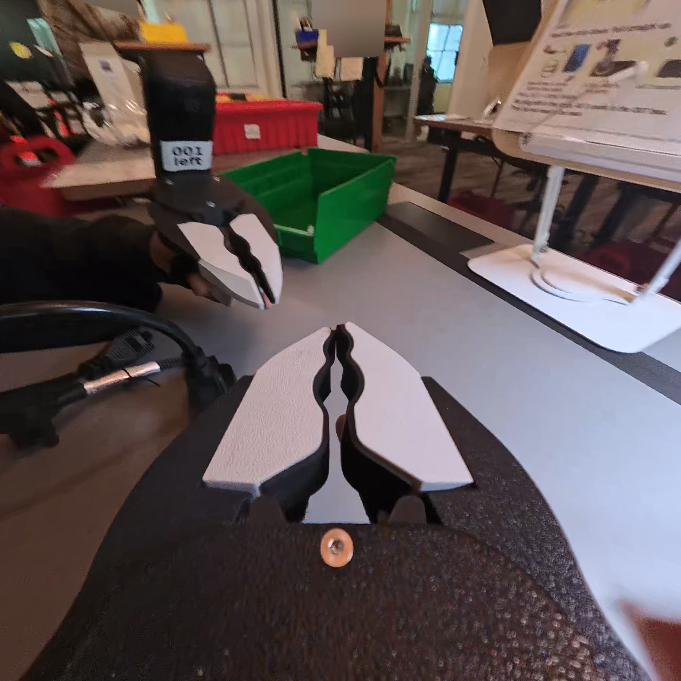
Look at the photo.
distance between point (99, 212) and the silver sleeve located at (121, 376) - 58.6 cm
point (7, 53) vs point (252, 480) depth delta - 374.9 cm
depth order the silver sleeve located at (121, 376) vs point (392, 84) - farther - point (392, 84)
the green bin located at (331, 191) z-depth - 38.8 cm
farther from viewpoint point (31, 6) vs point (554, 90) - point (31, 6)
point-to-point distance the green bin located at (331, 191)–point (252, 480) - 40.0 cm
